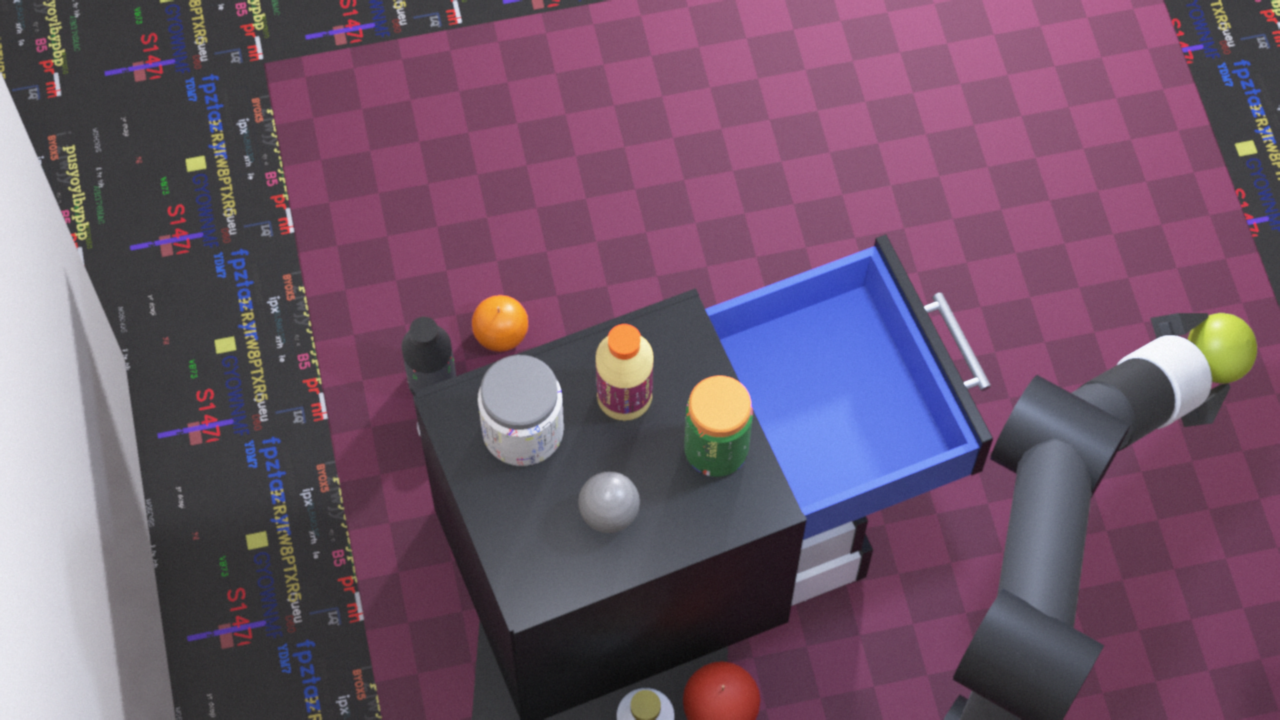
What is the depth value of point (729, 520)? Reply in plain English.
The z-distance from the camera to point (729, 520) is 2.26 m.
How far is the ball at (609, 502) located from the bottle at (427, 354)? Reply in plain English.
The distance of the ball at (609, 502) from the bottle at (427, 354) is about 0.41 m.
Work out how far point (748, 403) is from the jar at (521, 410). Reply in plain English.
The estimated distance from the jar at (521, 410) to point (748, 403) is 0.21 m.
Report the depth difference of the bottle at (427, 354) with respect to the jar at (521, 410). Reply in plain English.
The distance from the camera to the bottle at (427, 354) minus the distance to the jar at (521, 410) comes out to 0.33 m.
How far from the camera would you say point (748, 403) is? Reply in plain English.
From the viewpoint of this photo, point (748, 403) is 2.20 m away.
How far away from the viewer does the ball at (609, 502) sit? Reply in plain English.
The ball at (609, 502) has a depth from the camera of 2.21 m.
I'd like the distance from the camera to point (142, 719). Reply in plain English.
Point (142, 719) sits 2.86 m from the camera.
